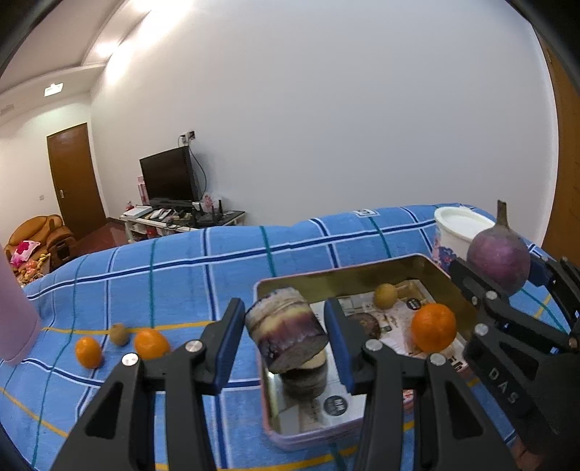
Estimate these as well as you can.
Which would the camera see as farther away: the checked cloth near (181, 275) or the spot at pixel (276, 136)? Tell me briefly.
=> My answer is the spot at pixel (276, 136).
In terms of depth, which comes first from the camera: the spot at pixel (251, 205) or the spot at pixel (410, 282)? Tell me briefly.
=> It looks like the spot at pixel (410, 282) is nearer.
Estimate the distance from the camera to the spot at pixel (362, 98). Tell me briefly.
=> Close to 89 cm.
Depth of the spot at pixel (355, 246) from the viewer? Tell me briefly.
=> The spot at pixel (355, 246) sits about 27 cm away.
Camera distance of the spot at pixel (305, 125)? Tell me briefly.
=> Its depth is about 110 cm.
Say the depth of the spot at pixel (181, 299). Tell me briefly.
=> Approximately 24 cm.
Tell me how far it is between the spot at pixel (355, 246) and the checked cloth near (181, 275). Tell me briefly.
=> Somewhere around 22 cm.
